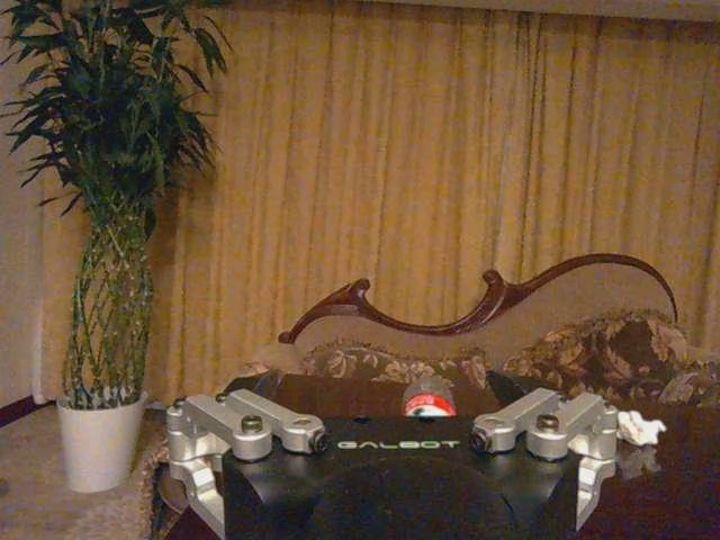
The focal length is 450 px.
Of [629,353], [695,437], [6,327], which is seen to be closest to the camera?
[695,437]

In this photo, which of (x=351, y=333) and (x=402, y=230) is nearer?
(x=351, y=333)

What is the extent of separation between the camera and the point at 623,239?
2.378 metres

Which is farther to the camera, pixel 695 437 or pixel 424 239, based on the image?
pixel 424 239

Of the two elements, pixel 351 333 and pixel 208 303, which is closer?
pixel 351 333

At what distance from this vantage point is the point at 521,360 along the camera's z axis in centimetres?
163.2

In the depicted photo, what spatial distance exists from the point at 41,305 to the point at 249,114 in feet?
5.093

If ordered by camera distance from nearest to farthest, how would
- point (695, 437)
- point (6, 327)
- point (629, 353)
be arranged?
point (695, 437)
point (629, 353)
point (6, 327)

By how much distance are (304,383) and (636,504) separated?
477 millimetres

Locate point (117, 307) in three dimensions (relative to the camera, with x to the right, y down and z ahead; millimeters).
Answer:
(-1033, 134, 1861)

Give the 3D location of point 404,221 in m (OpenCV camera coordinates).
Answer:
(0.231, -0.297, 2.384)

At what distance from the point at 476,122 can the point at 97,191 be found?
1.823 meters

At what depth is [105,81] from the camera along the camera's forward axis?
1593 mm

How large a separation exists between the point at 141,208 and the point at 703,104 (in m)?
2.852

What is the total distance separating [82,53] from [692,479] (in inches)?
80.88

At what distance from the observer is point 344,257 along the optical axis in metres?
2.404

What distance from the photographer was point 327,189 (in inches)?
93.52

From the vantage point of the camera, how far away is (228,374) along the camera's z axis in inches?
94.53

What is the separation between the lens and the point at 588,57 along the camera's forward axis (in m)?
2.334

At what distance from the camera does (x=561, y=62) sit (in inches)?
91.98

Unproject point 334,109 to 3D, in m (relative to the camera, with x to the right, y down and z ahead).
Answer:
(-0.142, -0.887, 2.347)

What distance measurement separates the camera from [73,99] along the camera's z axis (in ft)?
5.228

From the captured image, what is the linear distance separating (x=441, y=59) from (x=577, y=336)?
5.223ft
